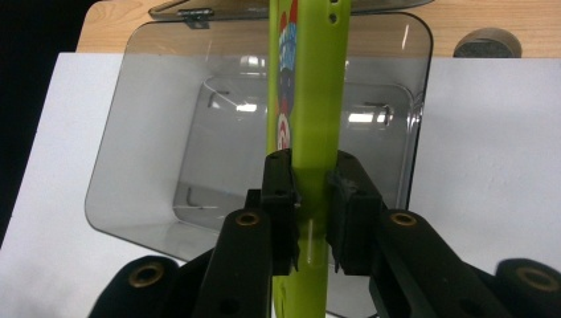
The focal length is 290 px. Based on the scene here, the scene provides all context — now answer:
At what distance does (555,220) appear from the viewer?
0.199 metres

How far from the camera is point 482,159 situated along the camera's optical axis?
0.720 ft

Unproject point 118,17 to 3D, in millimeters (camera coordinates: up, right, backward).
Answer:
(210, -241, -426)

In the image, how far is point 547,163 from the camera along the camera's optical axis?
0.205 meters

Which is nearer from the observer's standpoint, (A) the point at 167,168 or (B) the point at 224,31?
(B) the point at 224,31

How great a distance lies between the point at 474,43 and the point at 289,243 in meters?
0.274

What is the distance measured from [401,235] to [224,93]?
276mm

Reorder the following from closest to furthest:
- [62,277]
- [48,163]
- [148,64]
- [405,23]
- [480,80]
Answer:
[405,23] → [480,80] → [148,64] → [62,277] → [48,163]

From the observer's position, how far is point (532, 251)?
0.200 m

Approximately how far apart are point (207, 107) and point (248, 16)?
5.18 inches

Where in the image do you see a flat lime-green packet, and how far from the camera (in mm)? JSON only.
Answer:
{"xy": [308, 100], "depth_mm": 81}

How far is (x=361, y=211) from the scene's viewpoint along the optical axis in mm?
74

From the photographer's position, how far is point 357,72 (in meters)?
0.264

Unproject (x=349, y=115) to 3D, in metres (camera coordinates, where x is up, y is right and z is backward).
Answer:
(0.038, 0.063, -0.260)

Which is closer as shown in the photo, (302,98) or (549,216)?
(302,98)

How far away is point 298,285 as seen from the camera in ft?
0.302

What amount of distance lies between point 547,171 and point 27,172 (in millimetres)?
596

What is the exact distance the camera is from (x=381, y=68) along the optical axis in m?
0.256
